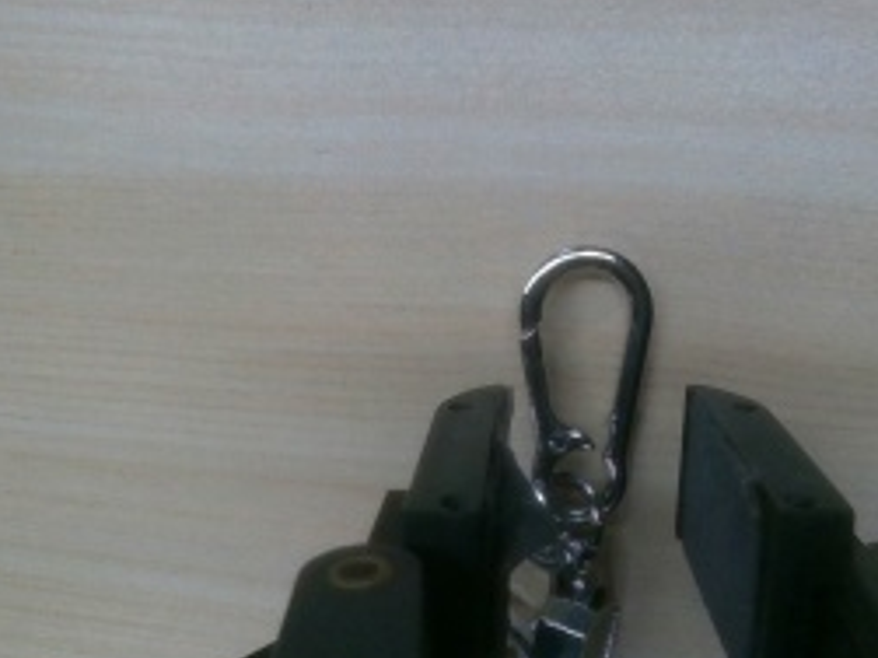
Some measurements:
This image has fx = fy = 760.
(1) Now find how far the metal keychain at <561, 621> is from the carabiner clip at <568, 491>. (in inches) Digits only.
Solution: 0.9
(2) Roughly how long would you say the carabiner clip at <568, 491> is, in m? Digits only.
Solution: 0.046
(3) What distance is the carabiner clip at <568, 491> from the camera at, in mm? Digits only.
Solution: 132
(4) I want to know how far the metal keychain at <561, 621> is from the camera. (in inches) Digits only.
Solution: 4.8
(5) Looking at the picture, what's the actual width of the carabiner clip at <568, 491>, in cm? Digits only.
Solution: 1.8
